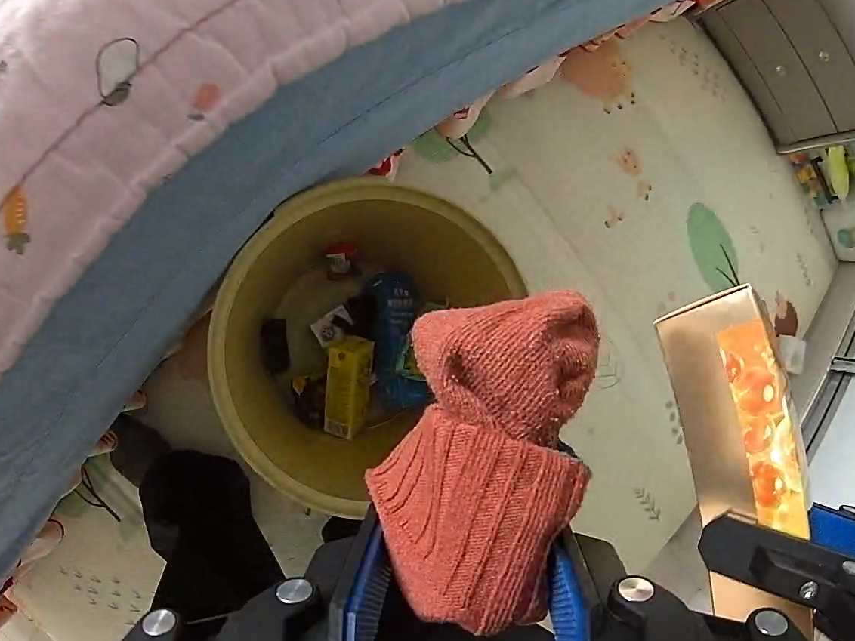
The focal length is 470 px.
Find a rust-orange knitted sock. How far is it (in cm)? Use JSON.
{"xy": [493, 459], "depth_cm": 8.7}
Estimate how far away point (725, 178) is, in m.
0.82
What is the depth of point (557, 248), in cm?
70.5
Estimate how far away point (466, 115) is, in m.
0.46
